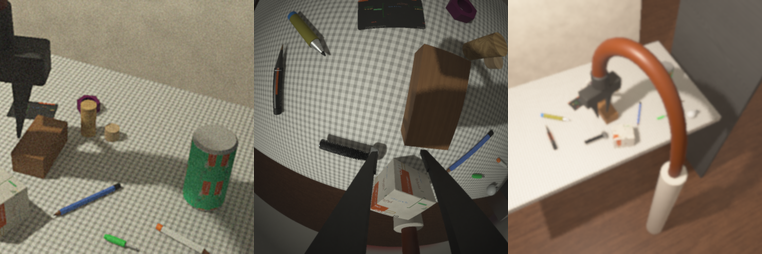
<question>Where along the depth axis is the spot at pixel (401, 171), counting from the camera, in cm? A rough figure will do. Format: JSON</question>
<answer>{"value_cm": 16}</answer>
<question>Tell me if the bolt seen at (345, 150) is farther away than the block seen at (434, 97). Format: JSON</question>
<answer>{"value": true}</answer>
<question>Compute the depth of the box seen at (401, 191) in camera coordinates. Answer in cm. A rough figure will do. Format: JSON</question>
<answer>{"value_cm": 12}</answer>
